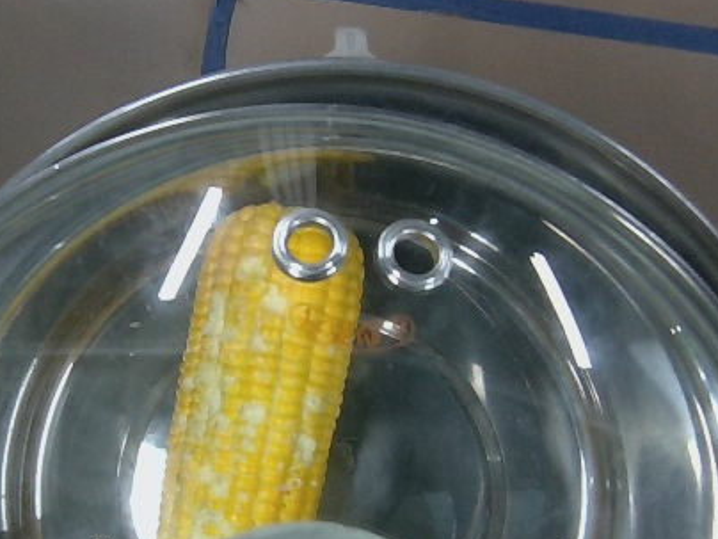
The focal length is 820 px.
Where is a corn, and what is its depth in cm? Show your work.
Pixel: (271, 397)
Opposite edges: (176, 394), (336, 426)
Size in pixels = sqrt((336 - 176)^2 + (426 - 394)^2) = 163 px
Actual size: about 4.8 cm
Distance = focal length * actual size / size in pixels = 820 * 4.8 / 163 = 24.1 cm
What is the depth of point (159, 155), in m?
0.20
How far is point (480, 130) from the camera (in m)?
0.20
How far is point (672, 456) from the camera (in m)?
0.23
